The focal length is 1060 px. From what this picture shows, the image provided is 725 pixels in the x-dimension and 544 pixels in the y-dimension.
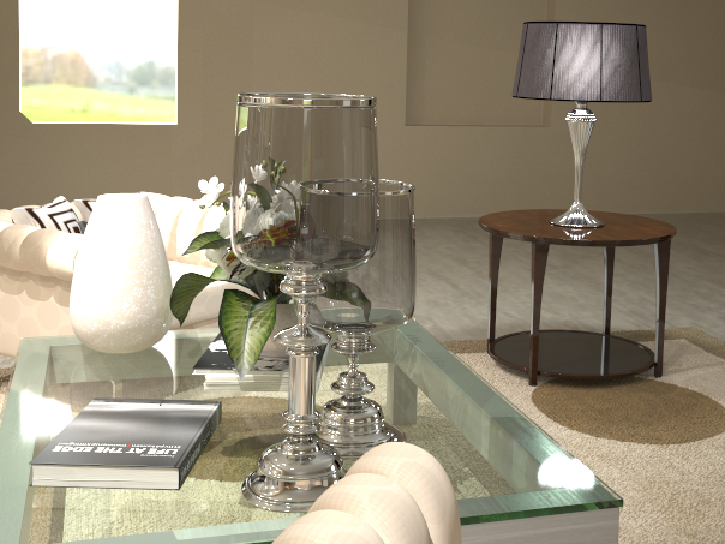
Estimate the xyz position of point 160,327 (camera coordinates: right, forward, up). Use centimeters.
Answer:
(-49, 270, -13)

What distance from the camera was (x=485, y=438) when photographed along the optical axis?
221 inches

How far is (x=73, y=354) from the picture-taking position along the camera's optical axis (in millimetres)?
7136

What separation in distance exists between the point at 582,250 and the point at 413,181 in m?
1.43

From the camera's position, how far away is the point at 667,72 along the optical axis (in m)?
7.22

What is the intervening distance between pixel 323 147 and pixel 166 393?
18.1 feet

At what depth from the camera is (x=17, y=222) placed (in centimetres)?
326

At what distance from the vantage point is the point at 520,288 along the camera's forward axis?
16.2 ft

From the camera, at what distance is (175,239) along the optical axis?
371 centimetres

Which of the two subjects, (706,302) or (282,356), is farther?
(706,302)

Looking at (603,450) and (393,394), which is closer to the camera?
(603,450)

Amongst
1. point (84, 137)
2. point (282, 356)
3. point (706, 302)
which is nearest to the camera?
point (282, 356)

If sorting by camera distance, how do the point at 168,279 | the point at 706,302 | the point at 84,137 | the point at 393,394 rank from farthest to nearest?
the point at 84,137
the point at 393,394
the point at 706,302
the point at 168,279

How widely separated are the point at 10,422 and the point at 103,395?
611 millimetres

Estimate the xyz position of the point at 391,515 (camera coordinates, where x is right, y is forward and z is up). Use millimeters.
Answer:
(36, 1284, -282)

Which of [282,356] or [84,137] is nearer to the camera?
[282,356]

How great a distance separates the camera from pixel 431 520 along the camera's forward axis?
1.38m

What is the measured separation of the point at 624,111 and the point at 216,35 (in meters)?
2.83

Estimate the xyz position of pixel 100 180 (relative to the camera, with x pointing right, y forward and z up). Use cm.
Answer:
(-156, 648, 55)

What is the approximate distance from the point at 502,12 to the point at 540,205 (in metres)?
1.34

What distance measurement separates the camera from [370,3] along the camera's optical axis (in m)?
6.64

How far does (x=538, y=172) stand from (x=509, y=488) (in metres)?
2.39

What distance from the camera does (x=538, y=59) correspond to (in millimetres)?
3374
